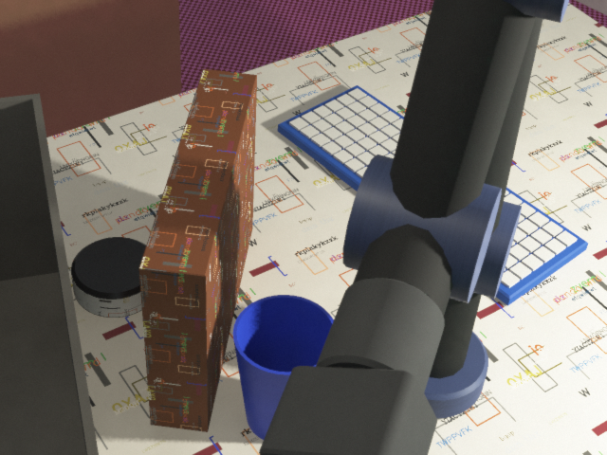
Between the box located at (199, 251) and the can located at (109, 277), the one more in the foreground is the box.
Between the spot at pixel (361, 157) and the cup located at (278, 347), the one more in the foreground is the cup located at (278, 347).
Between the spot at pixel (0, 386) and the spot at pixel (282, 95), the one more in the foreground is the spot at pixel (0, 386).
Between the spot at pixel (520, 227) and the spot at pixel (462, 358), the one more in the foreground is the spot at pixel (462, 358).
